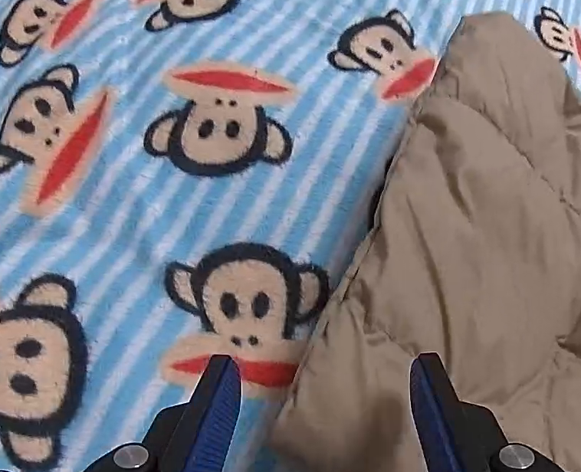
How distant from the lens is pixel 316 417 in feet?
0.48

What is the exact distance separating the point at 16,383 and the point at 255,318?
0.11 metres

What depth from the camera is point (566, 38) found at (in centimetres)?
37.3

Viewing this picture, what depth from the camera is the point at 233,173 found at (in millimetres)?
234

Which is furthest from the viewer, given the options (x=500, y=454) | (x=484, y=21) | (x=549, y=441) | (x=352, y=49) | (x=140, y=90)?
(x=352, y=49)

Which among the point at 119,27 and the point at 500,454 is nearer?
the point at 500,454

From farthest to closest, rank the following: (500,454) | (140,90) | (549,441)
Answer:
1. (140,90)
2. (549,441)
3. (500,454)

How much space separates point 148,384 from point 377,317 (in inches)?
3.66

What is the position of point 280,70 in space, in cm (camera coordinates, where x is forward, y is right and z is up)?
(26.9, -0.7, 9.8)

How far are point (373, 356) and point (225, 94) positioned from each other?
0.17m

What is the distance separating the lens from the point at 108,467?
7.2 cm

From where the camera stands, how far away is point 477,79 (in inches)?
7.95

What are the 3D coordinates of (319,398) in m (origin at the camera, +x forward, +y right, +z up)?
(0.151, 0.009, -0.054)

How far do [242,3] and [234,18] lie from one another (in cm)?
1.8

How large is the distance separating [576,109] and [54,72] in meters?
0.29

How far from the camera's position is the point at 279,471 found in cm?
16.8

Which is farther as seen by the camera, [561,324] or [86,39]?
[86,39]

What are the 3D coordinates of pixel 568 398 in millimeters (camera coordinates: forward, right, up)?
(165, 116, -68)

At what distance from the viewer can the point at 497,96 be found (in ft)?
0.65

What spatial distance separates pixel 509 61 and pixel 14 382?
0.875ft

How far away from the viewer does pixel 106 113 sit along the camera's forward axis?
233 millimetres

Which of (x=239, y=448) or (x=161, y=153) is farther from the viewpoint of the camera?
(x=161, y=153)

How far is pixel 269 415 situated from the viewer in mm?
183
